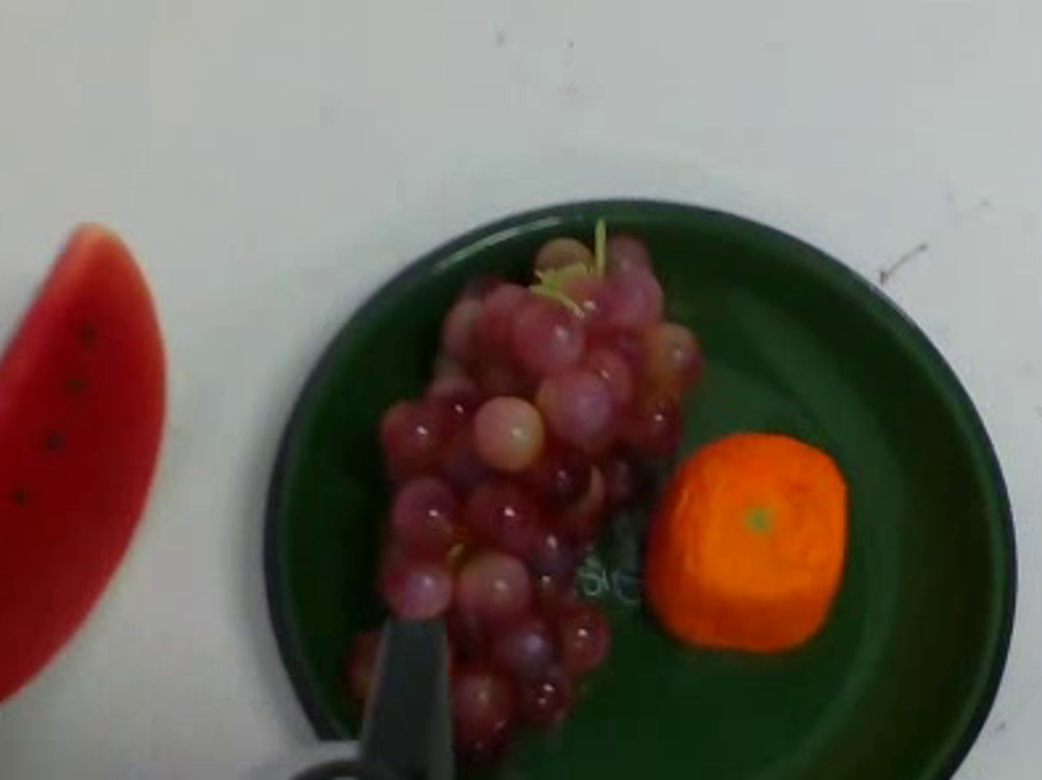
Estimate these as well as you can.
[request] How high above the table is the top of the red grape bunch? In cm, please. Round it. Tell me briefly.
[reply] It reaches 7 centimeters.
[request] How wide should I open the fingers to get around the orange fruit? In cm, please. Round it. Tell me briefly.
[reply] About 6 centimeters across.
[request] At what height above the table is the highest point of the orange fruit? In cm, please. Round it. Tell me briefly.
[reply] It reaches 5 centimeters.
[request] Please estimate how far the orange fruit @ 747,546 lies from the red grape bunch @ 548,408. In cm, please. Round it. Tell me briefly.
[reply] The distance is about 7 centimeters.
